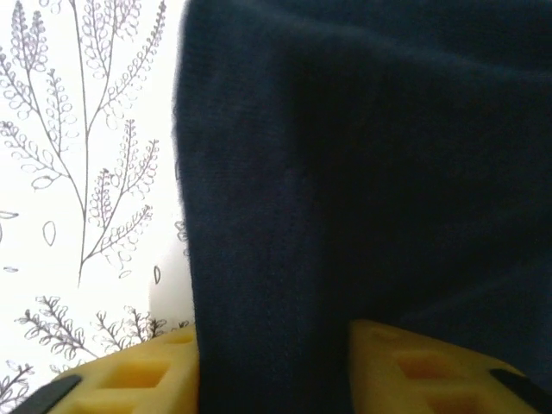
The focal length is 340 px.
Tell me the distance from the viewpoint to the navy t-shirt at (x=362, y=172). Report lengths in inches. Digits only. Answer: 3
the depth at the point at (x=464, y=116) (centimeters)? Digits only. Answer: 8
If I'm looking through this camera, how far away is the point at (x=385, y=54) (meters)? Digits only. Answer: 0.07
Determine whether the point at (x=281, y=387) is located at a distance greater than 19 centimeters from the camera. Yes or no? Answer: no
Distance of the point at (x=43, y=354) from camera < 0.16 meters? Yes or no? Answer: yes
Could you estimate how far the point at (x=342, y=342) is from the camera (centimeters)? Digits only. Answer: 9
